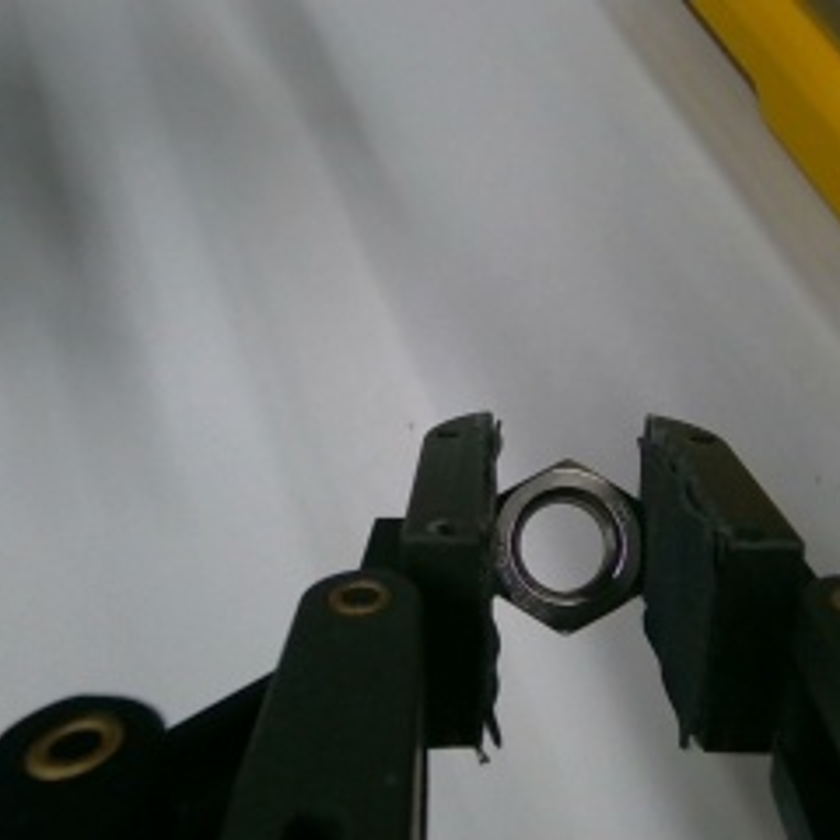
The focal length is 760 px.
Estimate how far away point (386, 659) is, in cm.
6.1
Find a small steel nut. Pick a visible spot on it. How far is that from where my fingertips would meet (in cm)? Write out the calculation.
Where the fingertips would meet: pixel (552, 464), depth ≈ 11.2 cm
Small steel nut: pixel (568, 484), depth ≈ 9.2 cm
Ahead = object depth - fingertip depth = 9.2 - 11.2 = -2.0 cm
Right of the fingertips ≈ 0.0 cm
Down from the fingertips ≈ 0.1 cm
Straight-line distance = √(ahead² + right² + down²) = √((-2.0)² + 0.0² + 0.1²) = 2.0 cm
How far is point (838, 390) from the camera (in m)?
0.198
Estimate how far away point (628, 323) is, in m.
0.210
